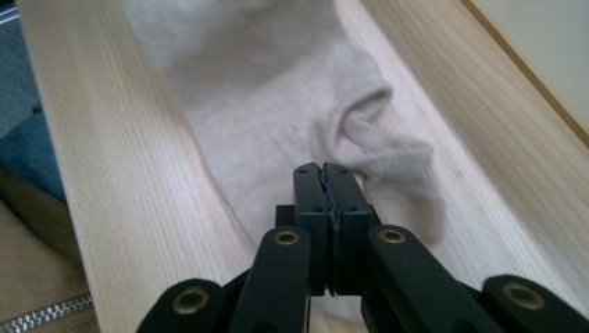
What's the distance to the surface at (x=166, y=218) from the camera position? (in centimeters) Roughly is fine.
Around 13 centimeters.

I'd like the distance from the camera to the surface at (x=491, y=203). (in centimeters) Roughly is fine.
It's roughly 12 centimeters from the lens.

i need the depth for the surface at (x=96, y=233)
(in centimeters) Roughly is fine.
Depth: 13 centimeters.

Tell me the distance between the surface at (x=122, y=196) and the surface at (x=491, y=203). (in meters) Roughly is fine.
roughly 0.16 meters

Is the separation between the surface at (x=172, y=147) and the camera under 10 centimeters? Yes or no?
No.

